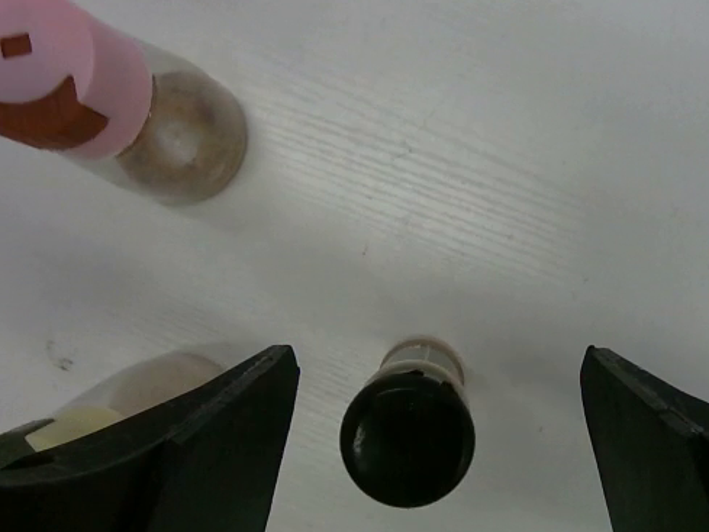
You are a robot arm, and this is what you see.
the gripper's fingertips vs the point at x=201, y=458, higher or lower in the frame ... higher
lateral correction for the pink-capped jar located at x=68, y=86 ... left
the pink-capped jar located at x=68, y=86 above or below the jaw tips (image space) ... above
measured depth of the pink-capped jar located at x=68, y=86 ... 0.166 metres
